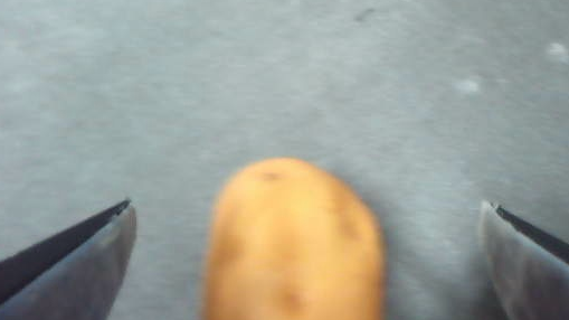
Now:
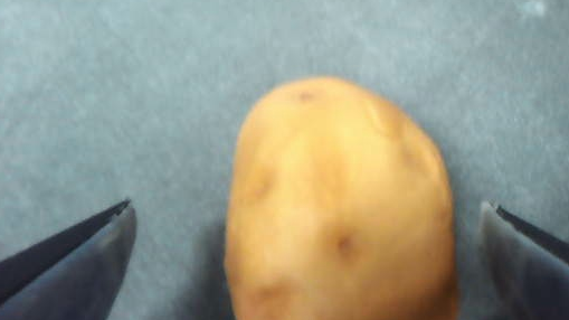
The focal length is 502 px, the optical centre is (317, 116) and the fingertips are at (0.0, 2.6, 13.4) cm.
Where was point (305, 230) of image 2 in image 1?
[266, 288]
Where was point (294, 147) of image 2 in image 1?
[259, 219]
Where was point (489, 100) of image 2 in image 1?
[426, 166]
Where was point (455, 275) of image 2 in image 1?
[382, 319]
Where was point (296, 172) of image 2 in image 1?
[262, 242]
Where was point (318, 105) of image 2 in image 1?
[280, 185]
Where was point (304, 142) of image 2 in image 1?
[267, 216]
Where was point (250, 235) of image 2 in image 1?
[225, 290]
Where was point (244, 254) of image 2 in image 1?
[217, 303]
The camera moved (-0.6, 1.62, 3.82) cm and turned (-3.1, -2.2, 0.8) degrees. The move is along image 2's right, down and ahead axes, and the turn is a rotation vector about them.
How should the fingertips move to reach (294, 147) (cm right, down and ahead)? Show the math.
In image 1: (259, 219)
Lens distortion: small
Corrected for the turn = (259, 219) rotated by (3.1, 2.2, -0.8) degrees = (280, 191)
Disparity in y = 191 - 147 = 44 px
Pixels from centre = 191 - 116 = 75 px
Depth = (focal length * move down - pixels from centre * move ahead) / disparity = (502 * 1.62 - 75 * 3.82) / 44 = (813.24 - 286.5) / 44 = 526.74 / 44 = 12.0 cm
Right of the camera = (x - centre x) * depth / focal length = (294 - 317) * 12.0 / 502 = -0.5 cm
Down from the camera = (y - centre y) * depth / focal length = (147 - 116) * 12.0 / 502 = 0.7 cm
From the fingertips = (right, down, depth) - fingertips = (-0.5, 0.7, 12.0) - (0.0, 2.6, 13.4) = (-0.5, -1.9, -1.4) cm
Between the fingers? no
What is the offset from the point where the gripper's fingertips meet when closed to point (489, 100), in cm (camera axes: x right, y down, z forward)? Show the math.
In image 1: (426, 166)
Lens distortion: small
Corrected for the turn = (426, 166) rotated by (3.1, 2.2, -0.8) degrees = (446, 137)
Disparity in x = 446 - 489 = -43 px
Pixels from centre = 446 - 317 = 129 px
Depth = (focal length * move right - pixels from centre * move ahead) / disparity = (502 * (-0.6) - 129 * 3.82) / (-43) = (-301.2 - 492.78) / (-43) = -793.98 / (-43) = 18.5 cm
Right of the camera = (x - centre x) * depth / focal length = (489 - 317) * 18.5 / 502 = 6.3 cm
Down from the camera = (y - centre y) * depth / focal length = (100 - 116) * 18.5 / 502 = -0.6 cm
From the fingertips = (right, down, depth) - fingertips = (6.3, -0.6, 18.5) - (0.0, 2.6, 13.4) = (6.3, -3.2, 5.1) cm
Between the fingers? no
